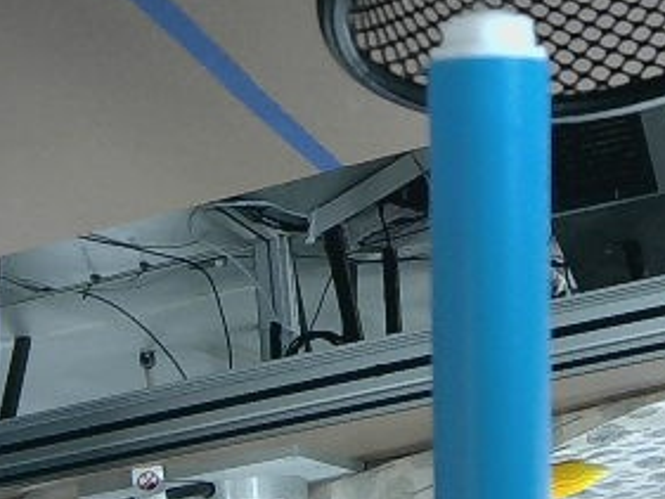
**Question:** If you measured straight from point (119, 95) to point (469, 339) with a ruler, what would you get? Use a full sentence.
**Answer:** The 3D distance between point (119, 95) and point (469, 339) comes to 0.28 m.

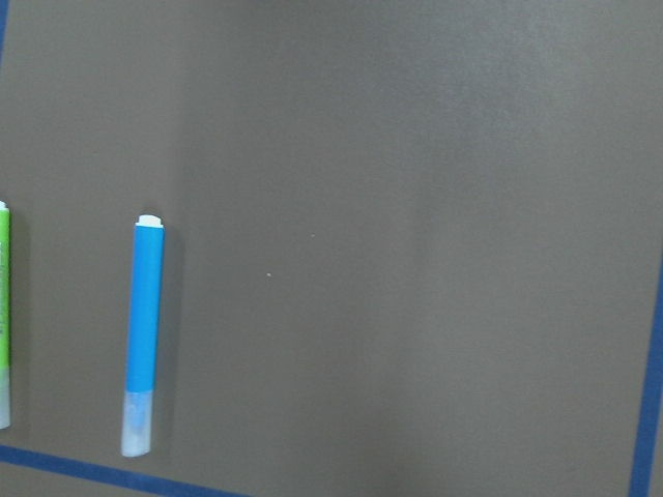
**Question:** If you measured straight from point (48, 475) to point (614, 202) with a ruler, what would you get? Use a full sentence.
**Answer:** The 3D distance between point (48, 475) and point (614, 202) comes to 0.36 m.

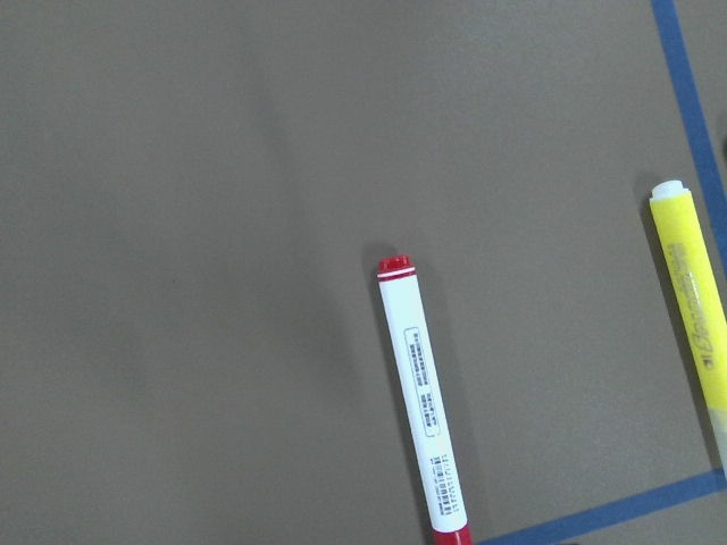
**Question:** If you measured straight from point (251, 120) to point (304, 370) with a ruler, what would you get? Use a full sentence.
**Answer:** The 3D distance between point (251, 120) and point (304, 370) comes to 0.11 m.

